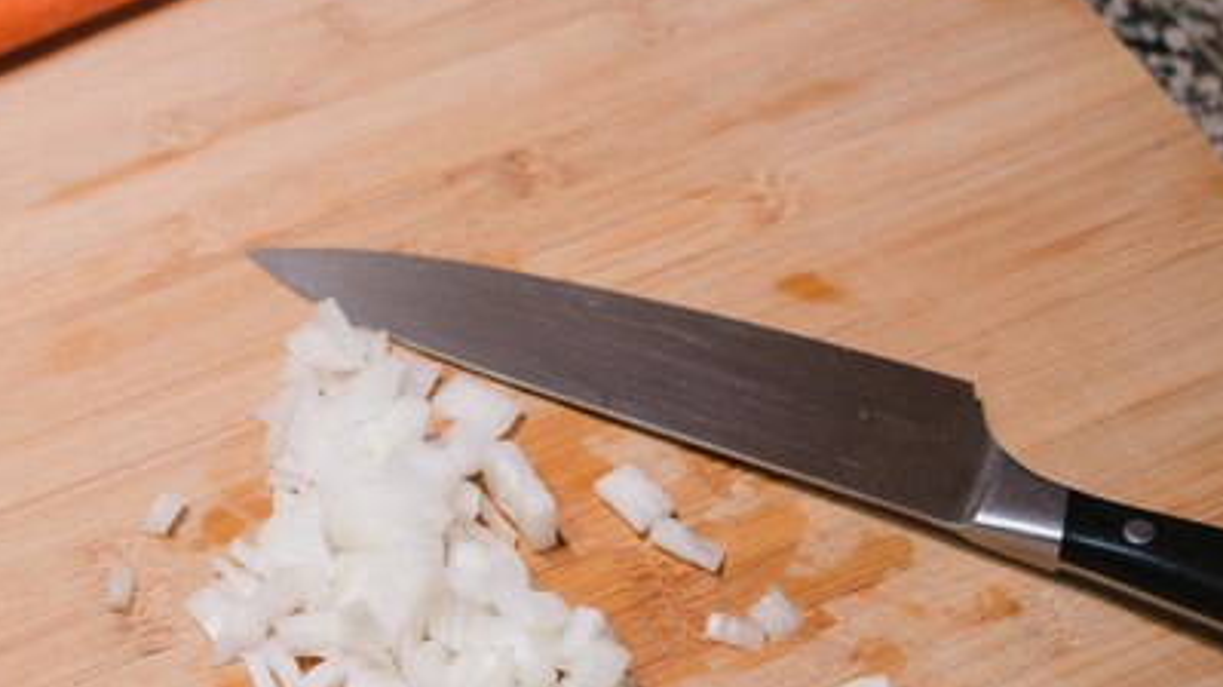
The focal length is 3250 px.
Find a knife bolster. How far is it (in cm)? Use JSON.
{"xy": [1019, 513], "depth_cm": 78.8}
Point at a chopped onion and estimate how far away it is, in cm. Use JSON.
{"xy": [430, 636], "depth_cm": 78.0}
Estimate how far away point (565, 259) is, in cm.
85.4
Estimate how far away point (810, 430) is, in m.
0.81
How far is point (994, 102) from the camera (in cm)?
88.1
